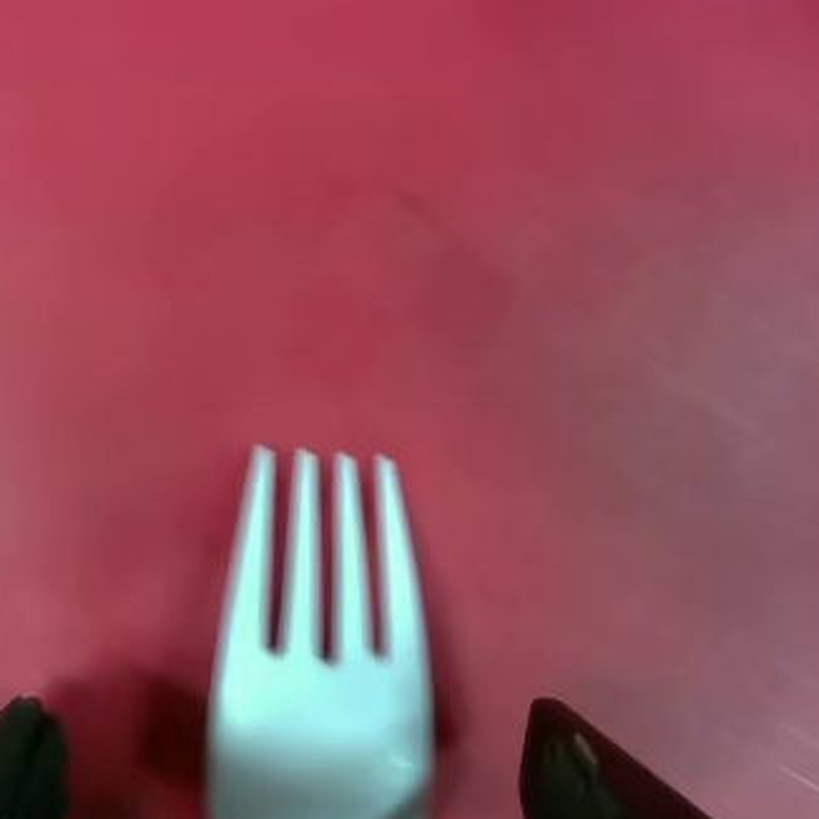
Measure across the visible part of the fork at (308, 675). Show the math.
Physical span ≈ 2.5 cm
Edge pixels: (214, 675), (428, 675)
Span in pixels = 428 - 214 = 214 px
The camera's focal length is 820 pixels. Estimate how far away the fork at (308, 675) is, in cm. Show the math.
Depth = focal length * physical span / span in pixels = 820 * 2.5 / 214 = 9.6 cm
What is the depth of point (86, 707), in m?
0.097
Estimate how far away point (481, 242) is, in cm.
10.1
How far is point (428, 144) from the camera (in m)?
0.100
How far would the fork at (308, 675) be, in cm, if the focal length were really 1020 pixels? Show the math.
Depth = focal length * physical span / span in pixels = 1020 * 2.5 / 214 = 11.9 cm
